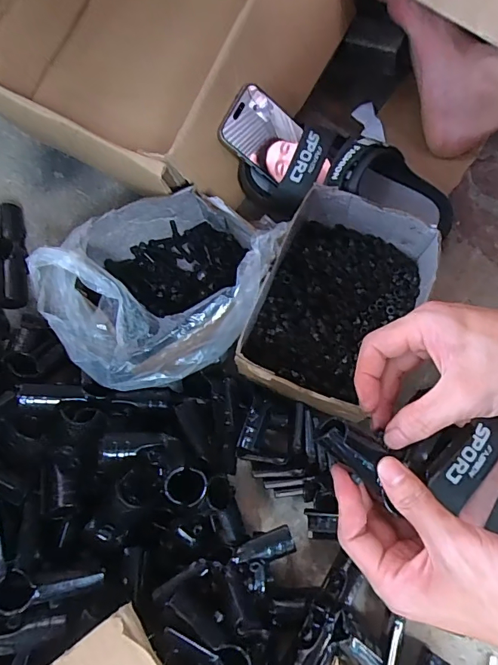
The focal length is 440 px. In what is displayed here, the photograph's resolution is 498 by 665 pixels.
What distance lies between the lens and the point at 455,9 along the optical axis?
1.406 ft

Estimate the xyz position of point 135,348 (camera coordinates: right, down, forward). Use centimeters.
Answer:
(-9.6, 1.3, 36.8)

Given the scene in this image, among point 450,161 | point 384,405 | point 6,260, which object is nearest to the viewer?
point 384,405

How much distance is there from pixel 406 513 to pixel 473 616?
0.059 metres

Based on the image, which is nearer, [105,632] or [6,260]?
[105,632]

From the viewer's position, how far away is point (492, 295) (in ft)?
1.662

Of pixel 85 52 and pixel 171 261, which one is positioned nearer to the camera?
pixel 171 261

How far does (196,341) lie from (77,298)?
0.127 m

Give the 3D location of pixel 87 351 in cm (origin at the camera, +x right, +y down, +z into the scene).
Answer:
(-13.9, 1.6, 37.5)

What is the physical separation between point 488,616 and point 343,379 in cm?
23.1

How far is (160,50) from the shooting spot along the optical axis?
591mm

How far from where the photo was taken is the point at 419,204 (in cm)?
51.2

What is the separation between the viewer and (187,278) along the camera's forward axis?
1.712ft

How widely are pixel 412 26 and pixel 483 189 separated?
21.2 cm

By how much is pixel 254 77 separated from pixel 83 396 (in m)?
0.375

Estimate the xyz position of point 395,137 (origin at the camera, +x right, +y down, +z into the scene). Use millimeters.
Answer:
(191, -253, 566)

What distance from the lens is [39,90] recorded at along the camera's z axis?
56.3 centimetres

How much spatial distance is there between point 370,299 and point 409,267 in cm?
5.4

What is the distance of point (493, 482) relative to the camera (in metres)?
0.398

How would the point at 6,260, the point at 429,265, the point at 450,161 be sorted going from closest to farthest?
the point at 429,265, the point at 6,260, the point at 450,161

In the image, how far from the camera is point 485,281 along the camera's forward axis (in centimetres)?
51.5

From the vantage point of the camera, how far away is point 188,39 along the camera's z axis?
0.587 m

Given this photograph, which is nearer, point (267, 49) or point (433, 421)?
point (433, 421)
